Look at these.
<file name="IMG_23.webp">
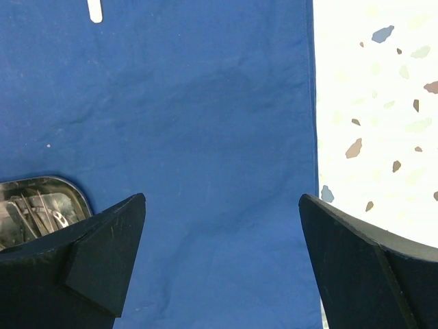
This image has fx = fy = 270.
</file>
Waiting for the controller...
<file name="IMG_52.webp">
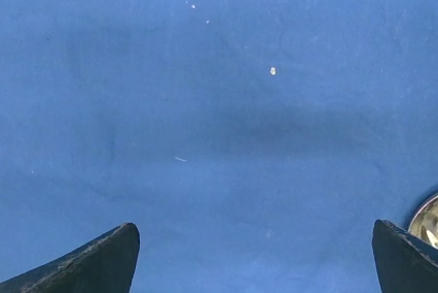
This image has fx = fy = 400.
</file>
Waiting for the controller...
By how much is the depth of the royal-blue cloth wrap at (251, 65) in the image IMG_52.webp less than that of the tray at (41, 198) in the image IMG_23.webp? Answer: 5.1 cm
